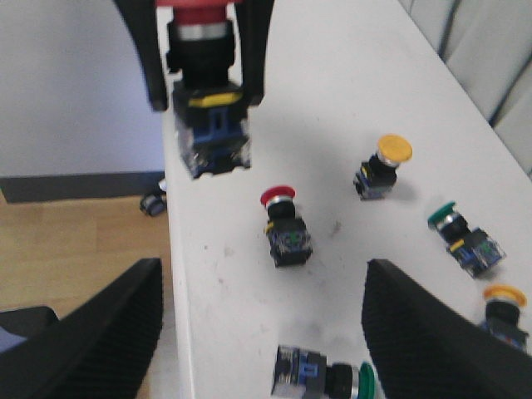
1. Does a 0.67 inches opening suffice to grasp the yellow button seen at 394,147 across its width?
no
